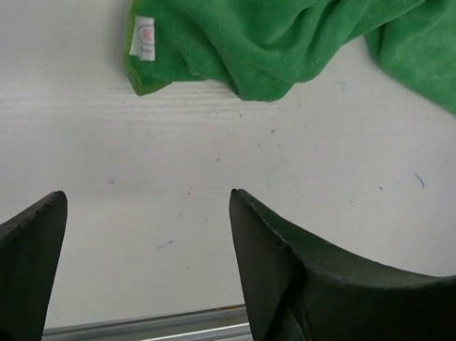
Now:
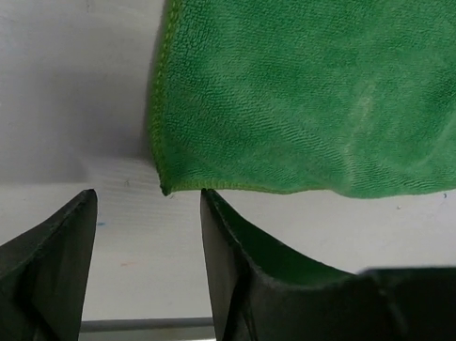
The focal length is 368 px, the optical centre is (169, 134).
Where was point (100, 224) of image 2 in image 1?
[170, 240]
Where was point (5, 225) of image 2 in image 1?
[121, 249]
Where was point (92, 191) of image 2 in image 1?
on the gripper
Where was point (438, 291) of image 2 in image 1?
on the gripper
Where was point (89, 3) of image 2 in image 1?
[150, 132]
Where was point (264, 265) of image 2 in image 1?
on the gripper
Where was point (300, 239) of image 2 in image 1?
hidden
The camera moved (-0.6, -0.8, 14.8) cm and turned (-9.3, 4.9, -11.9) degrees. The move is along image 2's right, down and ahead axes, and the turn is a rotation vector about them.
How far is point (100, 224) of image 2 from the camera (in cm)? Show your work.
Same point in image 1: (170, 240)
Lens distortion: small
Without the rotation = (170, 240) rotated by (9.3, -4.9, 11.9) degrees = (124, 173)
Shift in y = 173 - 224 = -51 px
Pixels from centre = 173 - 134 = 39 px
Depth = (focal length × move down - pixels from centre × move ahead) / shift = (368 × (-0.8) - 39 × 14.8) / (-51) = (-294.4 - 577.2) / (-51) = -871.6 / (-51) = 17.1 cm
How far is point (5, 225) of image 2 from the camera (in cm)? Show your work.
Same point in image 1: (121, 249)
Lens distortion: small
Without the rotation = (121, 249) rotated by (9.3, -4.9, 11.9) degrees = (75, 173)
Shift in x = 75 - 5 = 70 px
Pixels from centre = 75 - 169 = -94 px
Depth = (focal length × move right - pixels from centre × move ahead) / shift = (368 × (-0.6) - (-94) × 14.8) / 70 = (-220.8 - (-1391.2)) / 70 = 1170.4 / 70 = 16.7 cm
